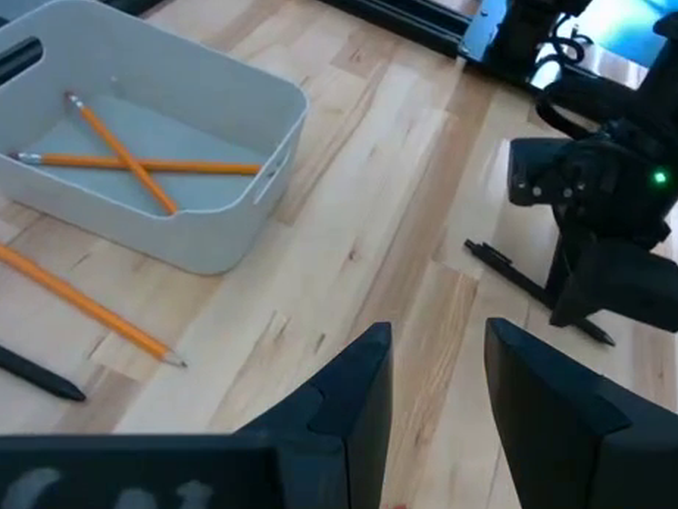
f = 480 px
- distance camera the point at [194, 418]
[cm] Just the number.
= 28.9
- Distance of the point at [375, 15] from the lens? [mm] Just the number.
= 559
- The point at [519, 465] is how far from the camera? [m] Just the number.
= 0.081
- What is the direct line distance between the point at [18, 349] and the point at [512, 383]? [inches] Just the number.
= 12.1
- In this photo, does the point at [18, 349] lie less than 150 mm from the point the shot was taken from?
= no
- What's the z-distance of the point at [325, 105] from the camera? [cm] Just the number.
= 46.7
